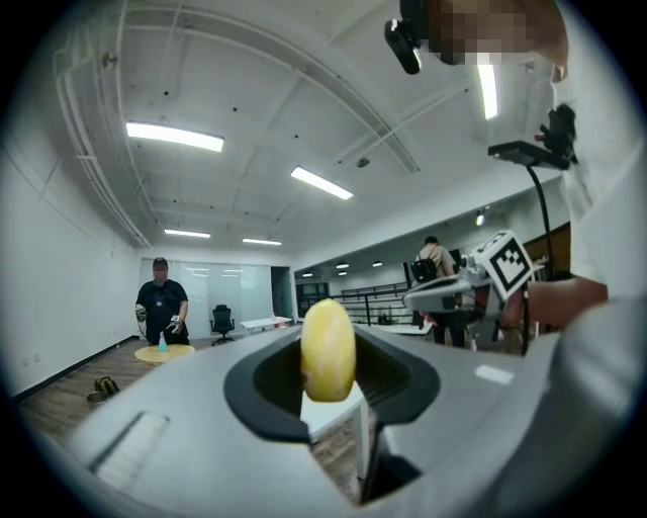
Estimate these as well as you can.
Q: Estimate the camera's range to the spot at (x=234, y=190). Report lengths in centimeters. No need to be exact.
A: 327 cm
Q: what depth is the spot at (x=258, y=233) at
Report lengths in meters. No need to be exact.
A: 5.52 m
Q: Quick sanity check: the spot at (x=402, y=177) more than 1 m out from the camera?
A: Yep
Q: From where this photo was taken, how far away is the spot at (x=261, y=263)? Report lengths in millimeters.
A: 5440 mm
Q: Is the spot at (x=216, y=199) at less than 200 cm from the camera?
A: Nope
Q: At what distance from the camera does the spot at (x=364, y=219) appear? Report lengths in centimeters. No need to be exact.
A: 377 cm
